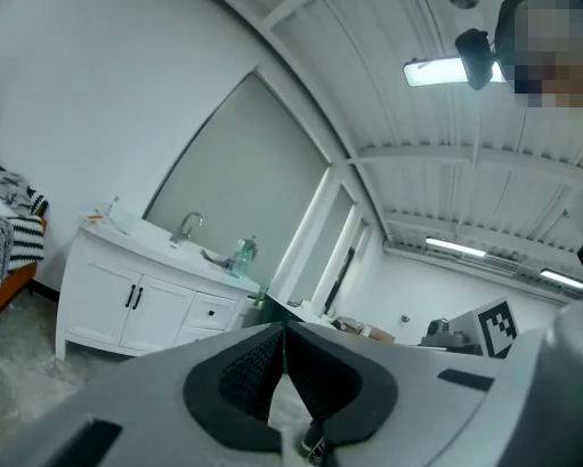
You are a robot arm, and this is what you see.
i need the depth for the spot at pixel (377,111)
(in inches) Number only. 64.2
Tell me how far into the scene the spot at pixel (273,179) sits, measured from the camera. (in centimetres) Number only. 181.0
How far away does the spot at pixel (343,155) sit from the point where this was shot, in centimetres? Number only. 235.0
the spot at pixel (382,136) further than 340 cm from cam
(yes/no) No.
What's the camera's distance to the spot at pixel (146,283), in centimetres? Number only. 62.9
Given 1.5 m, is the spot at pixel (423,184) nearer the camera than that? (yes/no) No.
